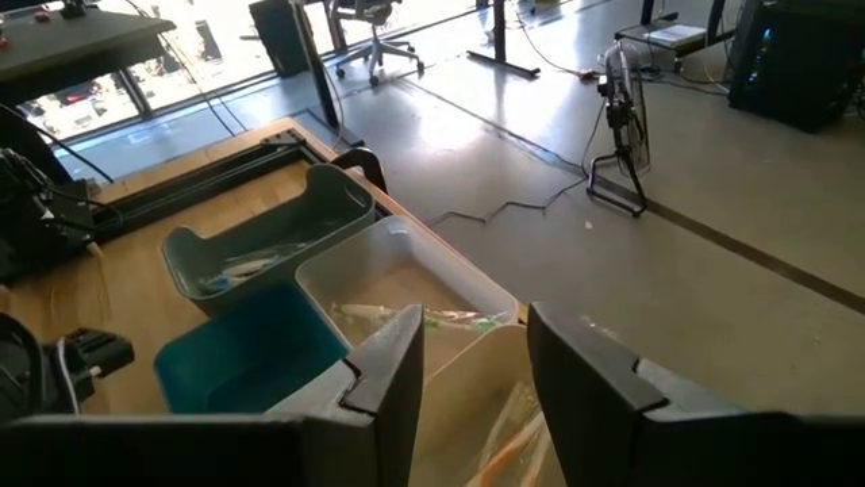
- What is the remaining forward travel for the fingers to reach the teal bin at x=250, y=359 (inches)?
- 10in
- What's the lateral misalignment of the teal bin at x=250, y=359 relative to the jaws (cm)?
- 19cm to the left
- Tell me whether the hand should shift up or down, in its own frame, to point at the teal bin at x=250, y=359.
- down
